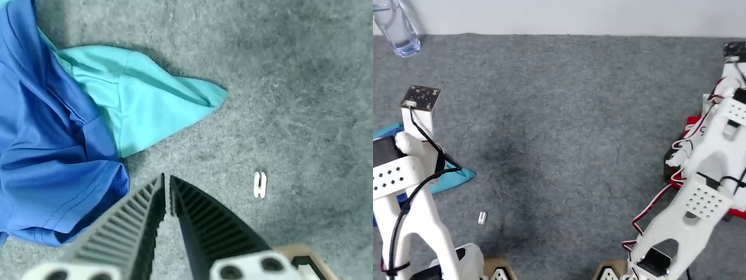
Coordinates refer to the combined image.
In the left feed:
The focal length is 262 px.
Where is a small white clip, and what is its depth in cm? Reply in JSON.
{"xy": [260, 184], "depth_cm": 23.5}
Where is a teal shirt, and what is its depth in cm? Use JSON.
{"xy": [146, 105], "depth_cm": 21.0}
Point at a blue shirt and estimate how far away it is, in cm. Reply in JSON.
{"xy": [40, 151], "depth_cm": 19.3}
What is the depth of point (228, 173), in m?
0.237
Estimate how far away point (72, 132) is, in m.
0.214
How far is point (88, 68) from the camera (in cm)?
20.8
